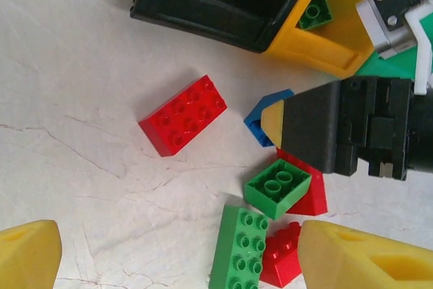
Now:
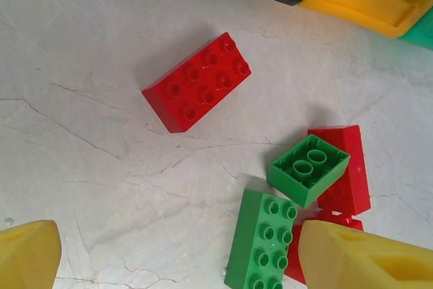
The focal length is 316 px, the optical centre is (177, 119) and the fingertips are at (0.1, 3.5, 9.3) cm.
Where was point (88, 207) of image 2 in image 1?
[94, 218]
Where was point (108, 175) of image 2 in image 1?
[110, 191]
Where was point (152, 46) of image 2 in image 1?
[147, 86]
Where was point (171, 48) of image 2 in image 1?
[161, 87]
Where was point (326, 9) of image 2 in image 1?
[287, 56]
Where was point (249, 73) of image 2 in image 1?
[225, 108]
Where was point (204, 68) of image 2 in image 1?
[189, 104]
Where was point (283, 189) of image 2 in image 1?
[257, 205]
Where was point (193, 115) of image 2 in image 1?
[180, 141]
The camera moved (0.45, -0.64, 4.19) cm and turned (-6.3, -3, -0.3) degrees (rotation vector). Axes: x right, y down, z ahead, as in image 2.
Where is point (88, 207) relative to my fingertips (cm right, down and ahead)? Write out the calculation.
Match in image 1: (94, 218)
Lens distortion: small
With the camera's turn undone = (94, 218) rotated by (6.3, 3, 0.3) degrees = (113, 180)
Shift in y = 180 - 207 = -27 px
Pixels from centre = 180 - 119 = 61 px
Depth = (focal length * move down - pixels from centre * move ahead) / shift = (316 * (-0.64) - 61 * 4.19) / (-27) = (-202.24 - 255.59) / (-27) = -457.83 / (-27) = 17.0 cm
Right of the camera = (x - centre x) * depth / focal length = (88 - 177) * 17.0 / 316 = -4.8 cm
Down from the camera = (y - centre y) * depth / focal length = (207 - 119) * 17.0 / 316 = 4.7 cm
Offset = (right, down, depth) - fingertips = (-4.8, 4.7, 17.0) - (0.1, 3.5, 9.3) = (-4.9, 1.2, 7.7) cm
Would the fingertips close on that exact spot? no
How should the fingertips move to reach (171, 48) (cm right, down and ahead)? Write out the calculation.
Match in image 1: (161, 87)
Lens distortion: small
With the camera's turn undone = (161, 87) rotated by (6.3, 3, 0.3) degrees = (178, 51)
Shift in x = 178 - 171 = 7 px, too small to triangulate
Depth ~ 20.0 cm
Right of the camera = (x - centre x) * depth / focal length = (171 - 177) * 20.0 / 316 = -0.4 cm
Down from the camera = (y - centre y) * depth / focal length = (48 - 119) * 20.0 / 316 = -4.5 cm
Offset = (right, down, depth) - fingertips = (-0.4, -4.5, 20.0) - (0.1, 3.5, 9.3) = (-0.5, -8.0, 10.7) cm
Would the fingertips close on that exact spot? no
